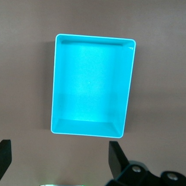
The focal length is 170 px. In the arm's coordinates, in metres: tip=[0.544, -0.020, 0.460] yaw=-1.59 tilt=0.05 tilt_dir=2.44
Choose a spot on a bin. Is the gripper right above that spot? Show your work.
Bin: pixel (56, 80)
Spot straight below the gripper: (72, 80)
Error right in the image ~ -0.051 m
Error up in the image ~ 0.006 m
Image right, in the arm's axes = (cos(yaw), sin(yaw)) = (cos(-1.59), sin(-1.59)) = (-0.019, -1.000)
Image up, in the arm's axes = (-sin(yaw), cos(yaw)) = (1.000, -0.019)
Move = error right * image right + error up * image up = -0.051 * (-0.019, -1.000) + 0.006 * (1.000, -0.019) = (0.007, 0.051) m
New position = tip + move = (0.544, -0.020) + (0.007, 0.051) = (0.551, 0.031) m
Length of the move = sqrt(0.007**2 + 0.051**2) = 0.051 m
Lined up (within 0.02 m)? 0.051 >= 0.02, so no
